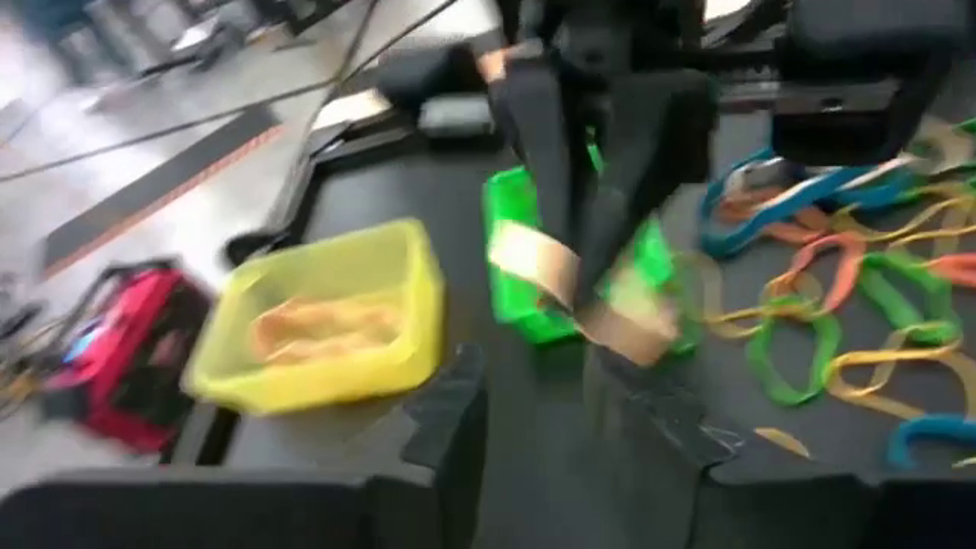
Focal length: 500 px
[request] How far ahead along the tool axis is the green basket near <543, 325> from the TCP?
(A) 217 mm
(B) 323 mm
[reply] A
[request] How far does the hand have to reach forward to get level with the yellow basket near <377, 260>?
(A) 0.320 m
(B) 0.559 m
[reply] A
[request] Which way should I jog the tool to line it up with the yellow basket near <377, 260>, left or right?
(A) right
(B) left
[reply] B
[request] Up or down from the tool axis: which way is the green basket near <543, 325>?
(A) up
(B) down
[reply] B
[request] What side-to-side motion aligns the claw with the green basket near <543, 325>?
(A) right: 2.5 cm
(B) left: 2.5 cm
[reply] A
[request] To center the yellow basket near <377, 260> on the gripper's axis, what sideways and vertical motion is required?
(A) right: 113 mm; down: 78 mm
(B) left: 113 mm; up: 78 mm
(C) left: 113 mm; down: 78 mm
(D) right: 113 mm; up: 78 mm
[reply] C
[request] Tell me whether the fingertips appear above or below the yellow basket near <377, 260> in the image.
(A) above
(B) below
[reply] B
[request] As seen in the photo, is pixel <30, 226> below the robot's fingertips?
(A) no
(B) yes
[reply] A
